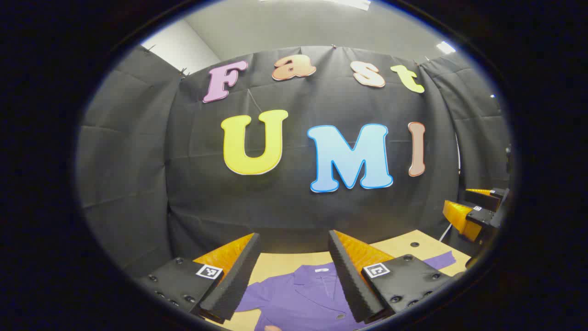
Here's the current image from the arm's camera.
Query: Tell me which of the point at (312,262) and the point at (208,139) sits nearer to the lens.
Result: Closer: the point at (312,262)
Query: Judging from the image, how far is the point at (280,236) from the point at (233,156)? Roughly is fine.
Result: Estimated: 0.51 meters.
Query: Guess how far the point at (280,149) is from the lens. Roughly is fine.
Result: About 0.68 meters.
